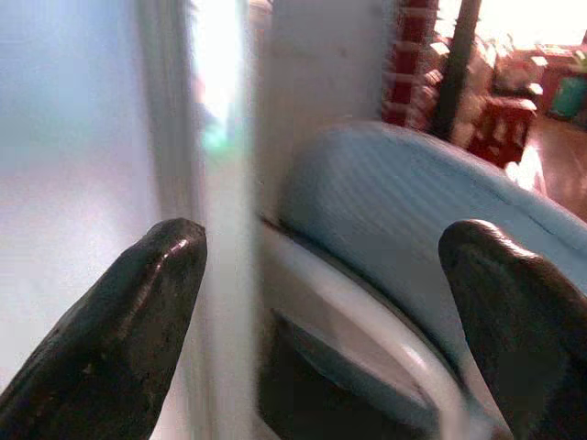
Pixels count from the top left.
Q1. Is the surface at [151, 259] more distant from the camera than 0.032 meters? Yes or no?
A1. yes

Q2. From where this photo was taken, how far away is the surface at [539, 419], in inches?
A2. 2.6 inches

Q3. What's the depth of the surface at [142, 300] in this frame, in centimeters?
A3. 6.5 centimeters

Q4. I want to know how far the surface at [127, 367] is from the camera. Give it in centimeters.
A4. 6.1 centimeters

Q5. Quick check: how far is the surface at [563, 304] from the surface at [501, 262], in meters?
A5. 0.014 meters

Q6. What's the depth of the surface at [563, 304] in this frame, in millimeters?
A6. 63 millimeters

